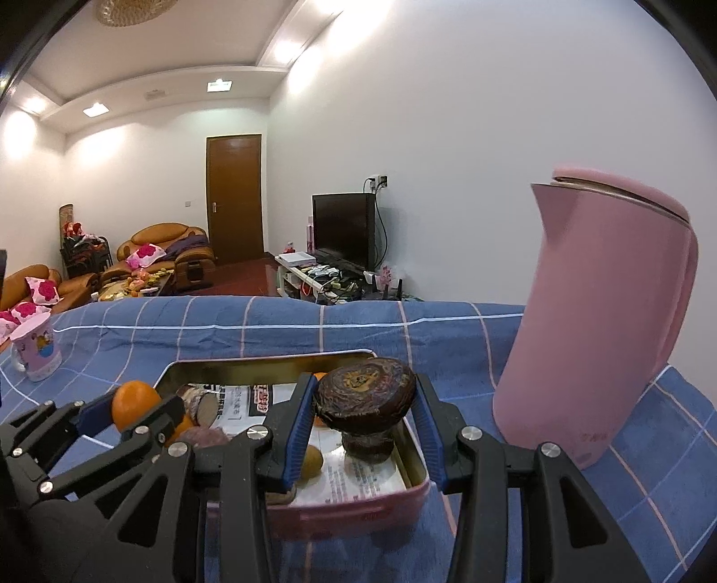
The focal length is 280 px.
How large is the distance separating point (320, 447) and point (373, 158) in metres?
1.737

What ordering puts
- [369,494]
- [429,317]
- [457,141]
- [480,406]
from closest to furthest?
[369,494]
[480,406]
[429,317]
[457,141]

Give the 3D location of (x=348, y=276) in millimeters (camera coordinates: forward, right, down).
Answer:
(1642, -80, -196)

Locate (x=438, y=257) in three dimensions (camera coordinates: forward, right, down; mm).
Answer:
(1301, 374, -251)

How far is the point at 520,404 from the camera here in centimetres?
18.5

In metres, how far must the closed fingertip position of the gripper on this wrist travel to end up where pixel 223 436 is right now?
0.112

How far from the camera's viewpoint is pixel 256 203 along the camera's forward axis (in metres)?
3.931

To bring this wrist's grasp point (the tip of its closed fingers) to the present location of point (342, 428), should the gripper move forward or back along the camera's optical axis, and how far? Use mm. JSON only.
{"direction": "back", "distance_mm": 36}

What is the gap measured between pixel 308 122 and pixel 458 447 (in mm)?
2986

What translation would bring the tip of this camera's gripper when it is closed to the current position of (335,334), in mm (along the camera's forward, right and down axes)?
(158, -29, -10)

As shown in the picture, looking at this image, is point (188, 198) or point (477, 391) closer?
point (477, 391)

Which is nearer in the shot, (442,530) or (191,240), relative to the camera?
(442,530)

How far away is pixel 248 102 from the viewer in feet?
10.586

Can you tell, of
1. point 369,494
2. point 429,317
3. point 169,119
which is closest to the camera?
point 369,494

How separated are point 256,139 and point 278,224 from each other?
1593mm

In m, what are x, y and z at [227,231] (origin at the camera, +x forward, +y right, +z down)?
(3.819, -2.096, -1.204)

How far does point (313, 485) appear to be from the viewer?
0.532 ft

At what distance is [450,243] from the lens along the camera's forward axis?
1.213 metres

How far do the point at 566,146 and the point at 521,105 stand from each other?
25.1cm

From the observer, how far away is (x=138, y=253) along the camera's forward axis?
8.313 feet

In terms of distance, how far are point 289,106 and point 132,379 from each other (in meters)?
3.603

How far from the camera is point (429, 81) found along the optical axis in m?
1.025

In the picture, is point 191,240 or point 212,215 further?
point 212,215

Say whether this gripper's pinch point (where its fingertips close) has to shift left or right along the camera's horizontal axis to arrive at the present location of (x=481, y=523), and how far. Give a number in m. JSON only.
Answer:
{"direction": "right", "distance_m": 0.024}

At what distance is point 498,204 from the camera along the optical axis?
3.132 ft

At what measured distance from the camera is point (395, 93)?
1.251 metres

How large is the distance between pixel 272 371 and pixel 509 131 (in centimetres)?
114.7
